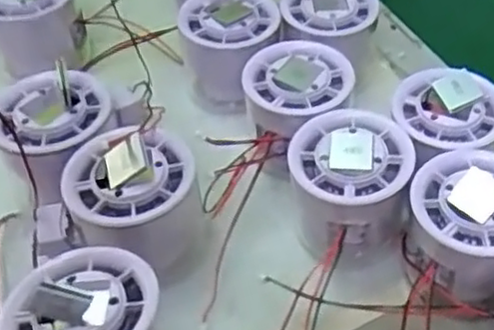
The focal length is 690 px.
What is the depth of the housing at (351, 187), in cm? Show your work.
Opposite edges: (352, 108), (352, 264)
True size: about 7.4 cm
Size in pixels = 264 - 108 = 156 px
Depth = focal length * true size / size in pixels = 690 * 7.4 / 156 = 32.7 cm
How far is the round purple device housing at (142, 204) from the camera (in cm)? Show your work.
Opposite edges: (160, 128), (160, 278)
True size: about 6.9 cm
Size in pixels = 278 - 128 = 150 px
Depth = focal length * true size / size in pixels = 690 * 6.9 / 150 = 31.7 cm
